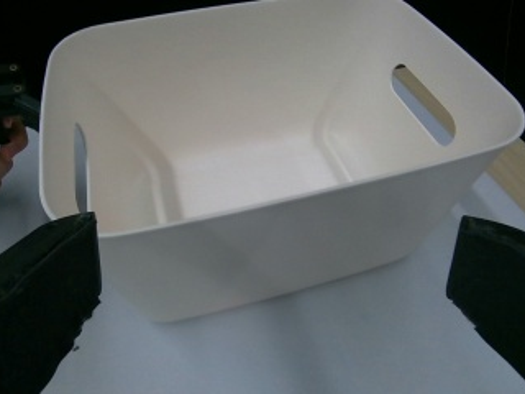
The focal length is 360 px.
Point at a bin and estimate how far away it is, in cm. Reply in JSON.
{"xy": [284, 238], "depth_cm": 19.5}
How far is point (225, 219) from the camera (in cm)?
15.9
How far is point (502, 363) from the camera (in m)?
0.254
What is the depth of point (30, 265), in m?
0.063
